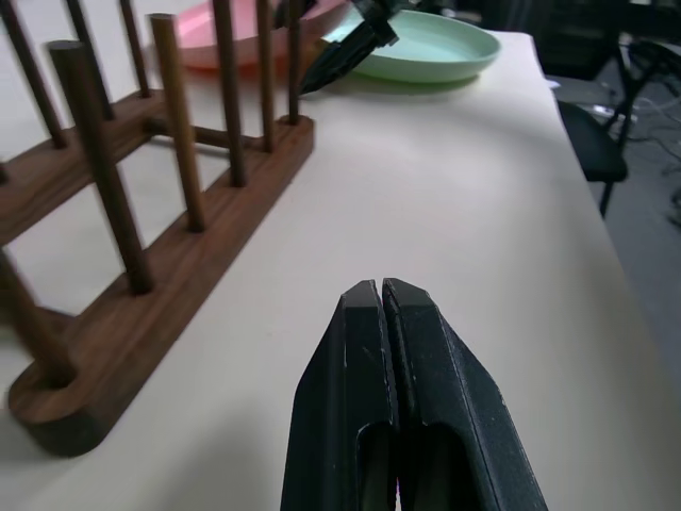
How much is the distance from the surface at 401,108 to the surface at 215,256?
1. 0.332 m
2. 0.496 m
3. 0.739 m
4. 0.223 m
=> 4
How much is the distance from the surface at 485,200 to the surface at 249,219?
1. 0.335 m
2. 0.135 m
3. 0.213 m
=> 2
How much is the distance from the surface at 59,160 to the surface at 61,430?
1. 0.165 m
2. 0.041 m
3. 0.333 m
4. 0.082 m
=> 1
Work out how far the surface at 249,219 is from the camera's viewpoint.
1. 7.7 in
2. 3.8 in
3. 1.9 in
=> 1
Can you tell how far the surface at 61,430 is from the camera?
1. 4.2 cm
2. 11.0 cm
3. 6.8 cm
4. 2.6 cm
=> 2
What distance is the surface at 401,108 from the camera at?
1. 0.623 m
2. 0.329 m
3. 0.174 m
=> 2
